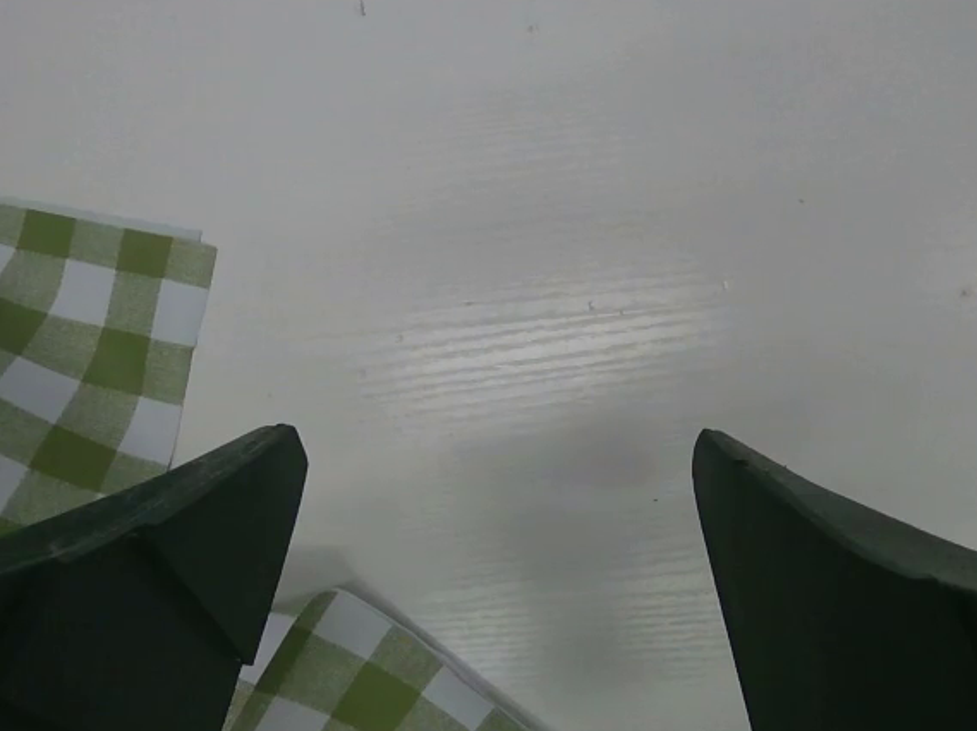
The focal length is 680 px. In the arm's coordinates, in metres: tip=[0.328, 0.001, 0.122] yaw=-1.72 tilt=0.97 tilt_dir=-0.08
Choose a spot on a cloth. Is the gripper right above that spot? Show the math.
Cloth: pixel (62, 361)
Going straight down, the gripper lands at: (534, 431)
Error right in the picture ~ -0.191 m
Error up in the picture ~ 0.027 m
Picture right, in the arm's axes = (cos(yaw), sin(yaw)) = (cos(-1.72), sin(-1.72)) = (-0.149, -0.989)
Picture up, in the arm's axes = (-sin(yaw), cos(yaw)) = (0.989, -0.149)
Move = error right * picture right + error up * picture up = -0.191 * (-0.149, -0.989) + 0.027 * (0.989, -0.149) = (0.055, 0.185) m
Goal = tip + move = (0.328, 0.001) + (0.055, 0.185) = (0.383, 0.186) m
Length of the move = sqrt(0.055**2 + 0.185**2) = 0.193 m
Lined up (within 0.02 m)? 0.193 >= 0.02, so no
